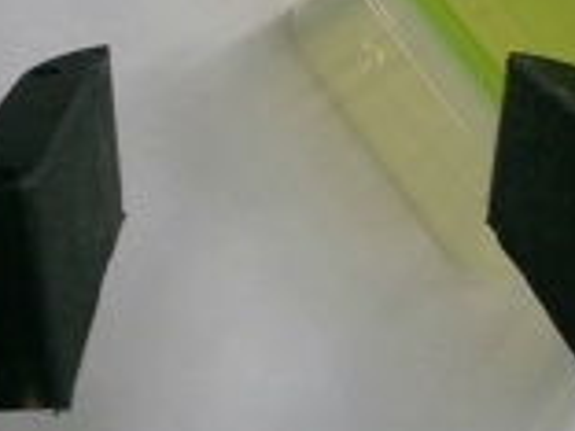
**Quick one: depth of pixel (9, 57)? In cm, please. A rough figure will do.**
16

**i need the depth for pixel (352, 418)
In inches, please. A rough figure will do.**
6

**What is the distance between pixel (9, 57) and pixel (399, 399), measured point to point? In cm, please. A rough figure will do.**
11

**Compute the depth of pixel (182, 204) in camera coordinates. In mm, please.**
163

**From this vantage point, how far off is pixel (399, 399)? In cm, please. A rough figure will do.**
17

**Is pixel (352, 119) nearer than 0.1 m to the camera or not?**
nope

